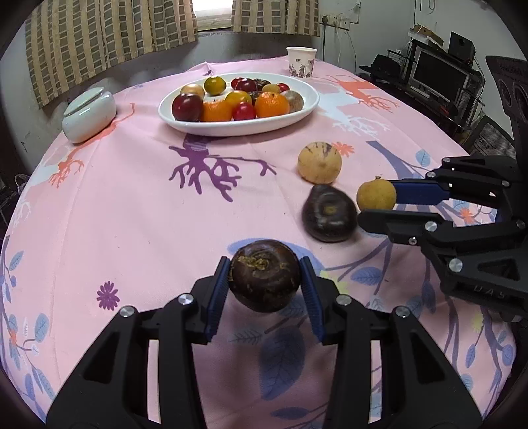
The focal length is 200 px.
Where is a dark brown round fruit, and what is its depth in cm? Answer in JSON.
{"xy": [264, 275], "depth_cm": 10.2}
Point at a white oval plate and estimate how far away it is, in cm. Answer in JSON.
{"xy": [306, 98], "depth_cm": 29.4}
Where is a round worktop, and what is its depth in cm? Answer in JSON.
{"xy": [131, 205], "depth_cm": 17.6}
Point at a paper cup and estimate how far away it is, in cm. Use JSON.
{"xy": [302, 61], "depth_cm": 36.5}
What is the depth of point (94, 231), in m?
0.15
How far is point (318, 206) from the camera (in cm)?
14.7
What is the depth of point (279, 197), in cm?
18.1
